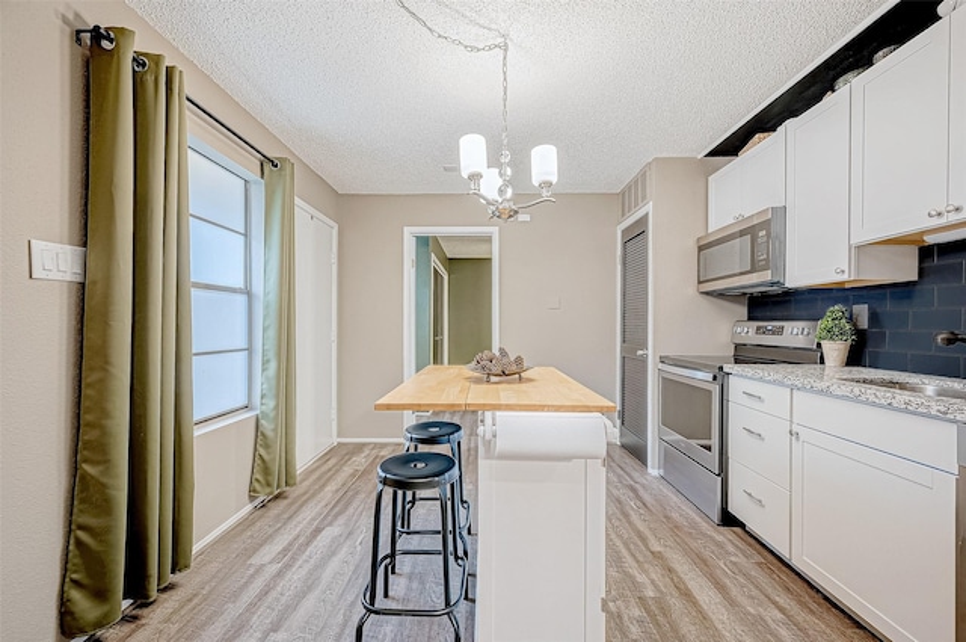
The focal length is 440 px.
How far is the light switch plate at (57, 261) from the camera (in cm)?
146.6
